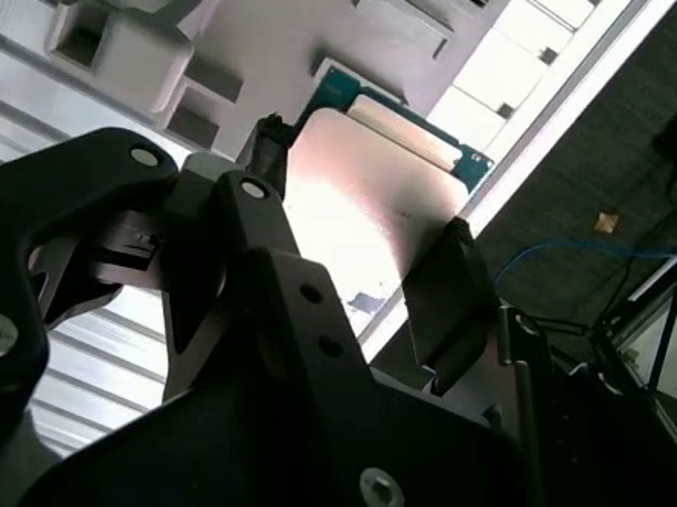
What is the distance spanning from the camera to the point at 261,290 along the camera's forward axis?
0.088 metres

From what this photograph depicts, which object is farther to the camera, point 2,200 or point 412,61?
point 412,61

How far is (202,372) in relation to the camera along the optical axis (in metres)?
0.097

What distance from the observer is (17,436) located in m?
0.065

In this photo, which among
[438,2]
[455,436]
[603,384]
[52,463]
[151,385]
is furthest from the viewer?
[151,385]

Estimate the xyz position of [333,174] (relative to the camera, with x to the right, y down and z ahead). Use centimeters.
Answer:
(-0.1, -2.0, 15.0)

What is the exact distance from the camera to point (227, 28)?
338 mm

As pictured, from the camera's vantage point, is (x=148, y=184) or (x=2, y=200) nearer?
(x=2, y=200)

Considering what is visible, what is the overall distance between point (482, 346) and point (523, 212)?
1320 mm

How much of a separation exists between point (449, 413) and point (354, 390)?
24 mm

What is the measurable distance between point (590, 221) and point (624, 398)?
1386 millimetres

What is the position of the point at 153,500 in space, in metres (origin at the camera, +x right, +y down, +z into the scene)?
(-0.019, 0.025, 0.062)

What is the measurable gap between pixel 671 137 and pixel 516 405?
137.2 cm

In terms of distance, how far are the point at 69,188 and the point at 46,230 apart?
0.036 ft

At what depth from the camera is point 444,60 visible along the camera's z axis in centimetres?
35.4

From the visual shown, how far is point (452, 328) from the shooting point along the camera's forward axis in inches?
5.30

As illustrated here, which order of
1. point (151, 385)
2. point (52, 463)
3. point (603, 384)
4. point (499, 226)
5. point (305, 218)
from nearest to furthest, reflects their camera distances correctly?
point (52, 463), point (603, 384), point (305, 218), point (151, 385), point (499, 226)

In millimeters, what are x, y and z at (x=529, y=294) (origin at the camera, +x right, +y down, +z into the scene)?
(466, 100, 1503)

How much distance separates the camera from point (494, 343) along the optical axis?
0.119 m

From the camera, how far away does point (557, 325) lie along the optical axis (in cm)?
154.5

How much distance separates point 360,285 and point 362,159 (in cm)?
3.2

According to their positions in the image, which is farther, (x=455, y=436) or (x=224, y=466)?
(x=455, y=436)

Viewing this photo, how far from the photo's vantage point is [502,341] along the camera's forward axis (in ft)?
0.378
